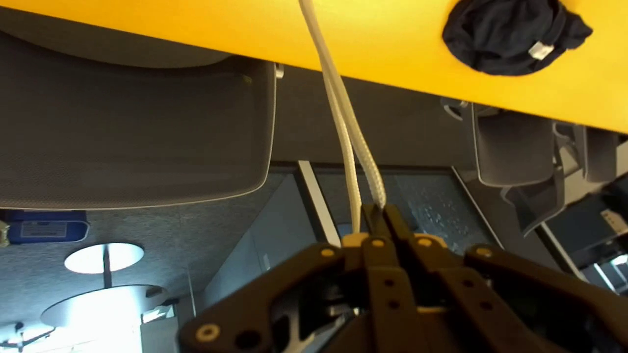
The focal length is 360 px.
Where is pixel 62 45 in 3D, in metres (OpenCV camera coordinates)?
(-0.423, -0.222, 0.600)

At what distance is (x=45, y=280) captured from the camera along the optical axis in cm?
277.1

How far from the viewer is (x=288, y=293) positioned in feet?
0.33

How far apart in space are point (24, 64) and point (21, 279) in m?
2.88

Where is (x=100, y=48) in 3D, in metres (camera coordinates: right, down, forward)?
(-0.375, -0.227, 0.628)

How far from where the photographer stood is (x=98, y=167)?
1.709 ft

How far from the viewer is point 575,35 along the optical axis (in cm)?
65.2

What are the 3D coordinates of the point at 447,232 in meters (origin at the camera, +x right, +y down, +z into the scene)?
(1.168, 0.476, 3.195)

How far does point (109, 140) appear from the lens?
544 mm

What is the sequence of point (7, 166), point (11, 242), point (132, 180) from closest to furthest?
1. point (7, 166)
2. point (132, 180)
3. point (11, 242)

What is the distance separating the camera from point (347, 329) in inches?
3.51

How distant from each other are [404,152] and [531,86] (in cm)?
204.6

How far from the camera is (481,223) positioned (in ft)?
10.88

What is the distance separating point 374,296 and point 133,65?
28.30 inches

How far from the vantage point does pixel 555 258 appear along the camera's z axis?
9.381ft

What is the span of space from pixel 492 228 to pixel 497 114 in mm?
2550

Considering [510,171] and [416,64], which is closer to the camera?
[416,64]

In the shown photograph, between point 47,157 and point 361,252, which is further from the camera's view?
point 47,157

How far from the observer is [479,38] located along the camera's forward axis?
2.069ft

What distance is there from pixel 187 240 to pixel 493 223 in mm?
2723

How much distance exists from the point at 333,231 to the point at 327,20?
176.1 centimetres

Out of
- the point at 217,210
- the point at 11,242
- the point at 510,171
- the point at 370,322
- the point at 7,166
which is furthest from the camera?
the point at 217,210

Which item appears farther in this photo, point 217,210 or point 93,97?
point 217,210
